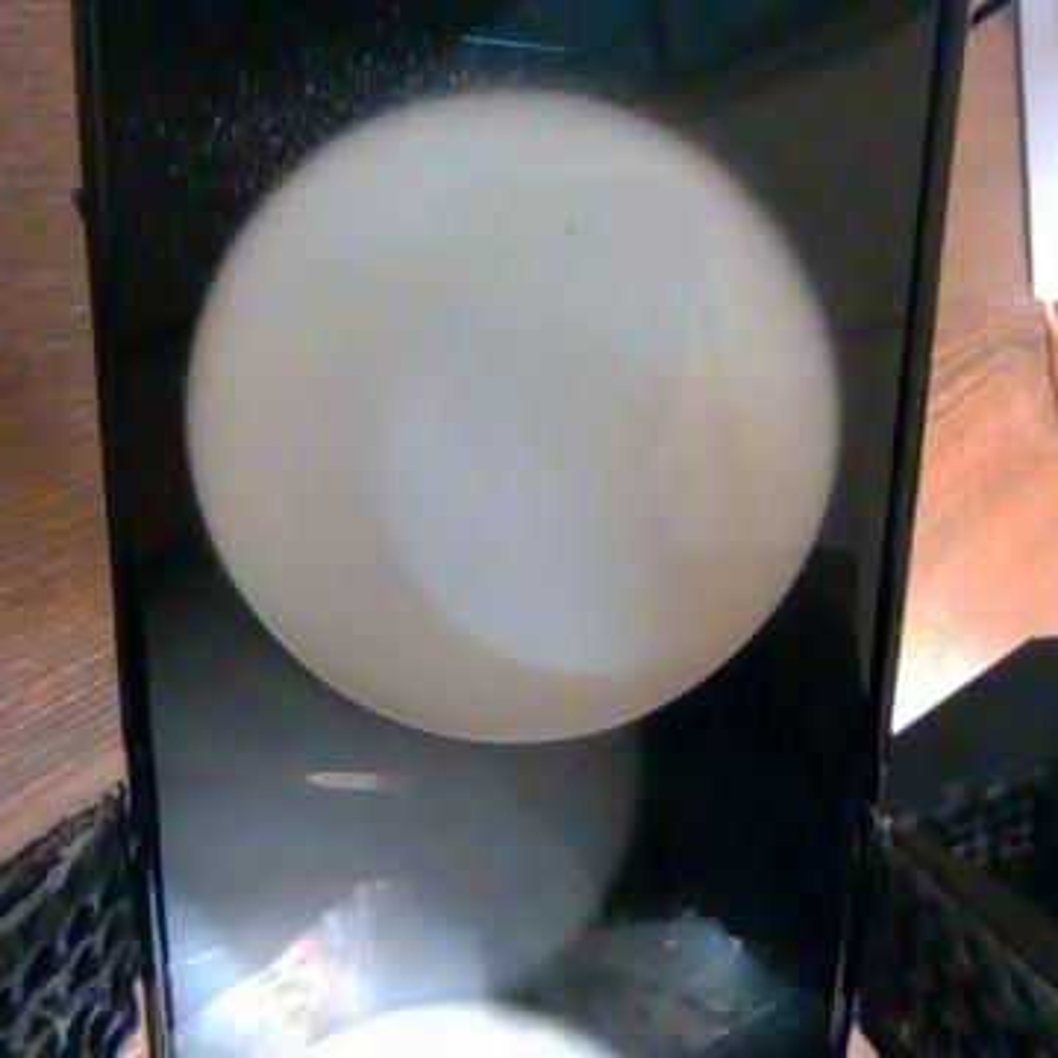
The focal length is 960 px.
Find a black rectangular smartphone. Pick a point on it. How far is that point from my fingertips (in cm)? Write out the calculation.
Where the fingertips would meet: at (508, 868), depth: about 9.5 cm
Black rectangular smartphone: at (592, 886), depth: about 9.3 cm
Forward = object depth - fingertip depth = 9.3 - 9.5 = -0.2 cm
Right of the fingertips: about 0.8 cm
Down from the fingertips: about 0.1 cm
Total distance = sqrt(forward^2 + right^2 + down^2) = sqrt((-0.2)^2 + 0.8^2 + 0.1^2) = 0.8 cm
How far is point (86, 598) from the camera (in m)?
0.149
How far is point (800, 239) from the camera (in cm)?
8.1
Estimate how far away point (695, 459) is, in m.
0.084
